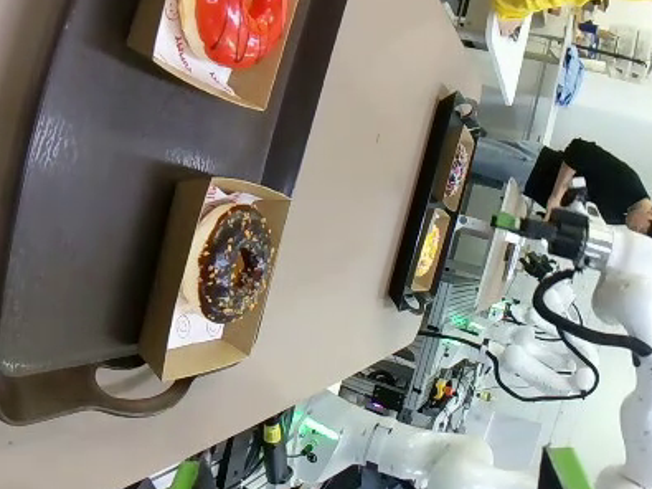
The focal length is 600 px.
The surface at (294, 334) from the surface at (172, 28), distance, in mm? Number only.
418
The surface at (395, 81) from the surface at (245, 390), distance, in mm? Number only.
429
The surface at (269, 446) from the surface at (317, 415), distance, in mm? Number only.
200
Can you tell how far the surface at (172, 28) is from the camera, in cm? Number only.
33
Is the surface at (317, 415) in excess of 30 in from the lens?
Yep.
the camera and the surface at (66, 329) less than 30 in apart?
Yep.
